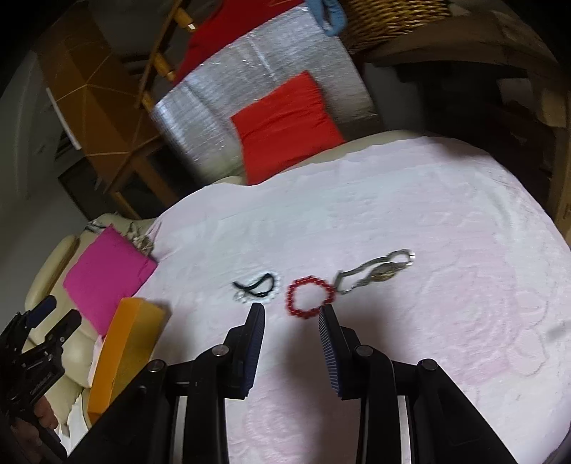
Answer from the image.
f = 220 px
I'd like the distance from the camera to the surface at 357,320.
It's about 8.2 in away.

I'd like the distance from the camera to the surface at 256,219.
It's about 19.0 in away.

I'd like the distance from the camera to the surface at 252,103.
It's about 32.1 in away.

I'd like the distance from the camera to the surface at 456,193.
It's about 9.4 in away.

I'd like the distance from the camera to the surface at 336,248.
It's about 11.6 in away.

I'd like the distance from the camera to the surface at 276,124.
It's about 29.4 in away.

